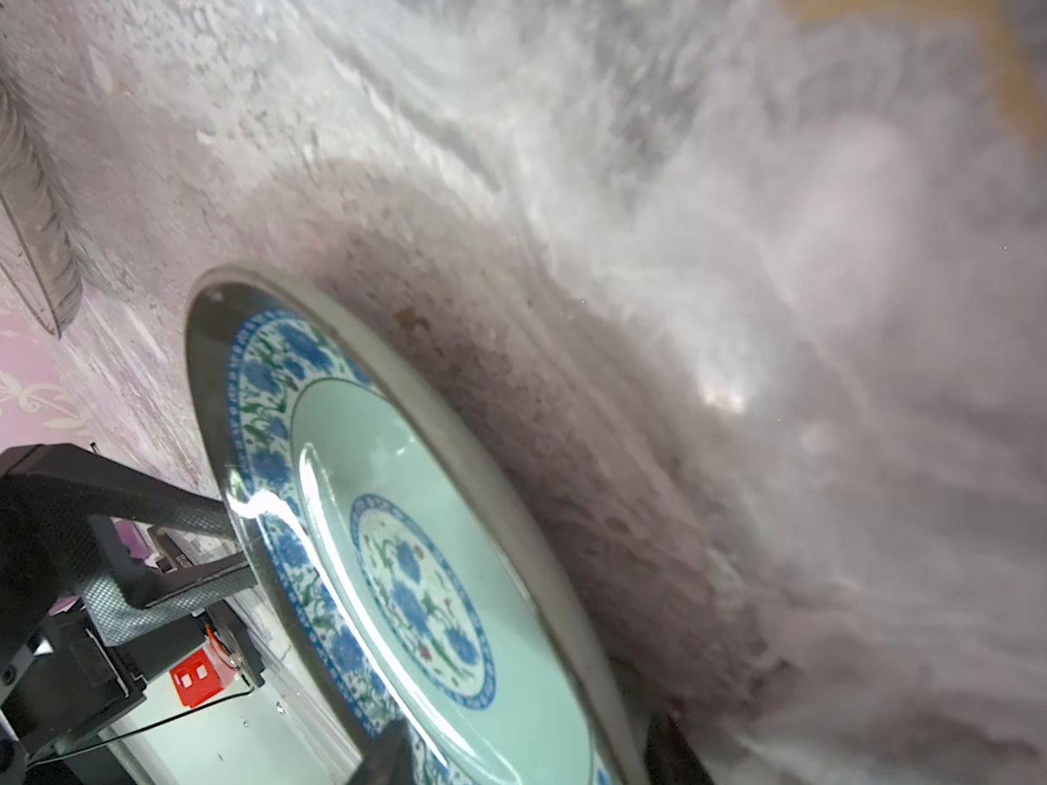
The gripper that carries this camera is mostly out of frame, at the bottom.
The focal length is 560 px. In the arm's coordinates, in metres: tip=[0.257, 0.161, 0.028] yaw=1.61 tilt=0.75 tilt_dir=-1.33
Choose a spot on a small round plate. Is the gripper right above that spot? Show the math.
Small round plate: at (404, 564)
Spot straight below the gripper: (587, 668)
Error right in the picture ≈ -0.050 m
Error up in the picture ≈ -0.006 m (measured parallel to the ground, though from here the point appears above the landing spot)
Picture right, in the arm's axes = (cos(yaw), sin(yaw)) = (cos(1.61), sin(1.61)) = (-0.039, 0.999)
Picture up, in the arm's axes = (-sin(yaw), cos(yaw)) = (-0.999, -0.039)
Move = error right × picture right + error up × picture up = -0.050 × (-0.039, 0.999) + (-0.006) × (-0.999, -0.039) = (0.008, -0.050) m
Goal = tip + move = (0.257, 0.161) + (0.008, -0.050) = (0.265, 0.111) m
Length of the move = √(0.008² + (-0.050)²) = 0.051 m
Lined up (within 0.02 m)? 0.051 ≥ 0.02, so no
